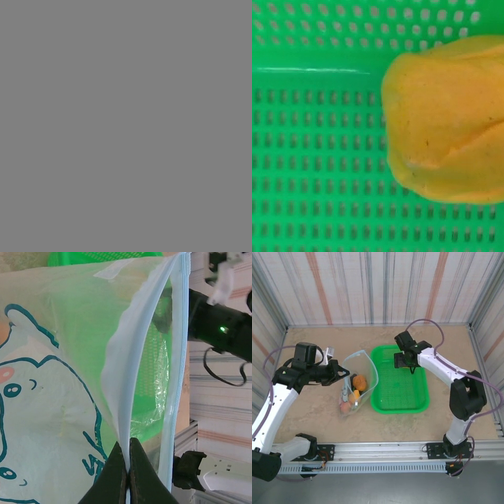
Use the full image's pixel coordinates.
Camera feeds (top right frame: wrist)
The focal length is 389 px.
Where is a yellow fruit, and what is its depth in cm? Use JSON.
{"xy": [474, 117], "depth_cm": 13.7}
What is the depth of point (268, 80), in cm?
20.3
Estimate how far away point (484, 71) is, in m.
0.138
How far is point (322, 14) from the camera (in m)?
0.167
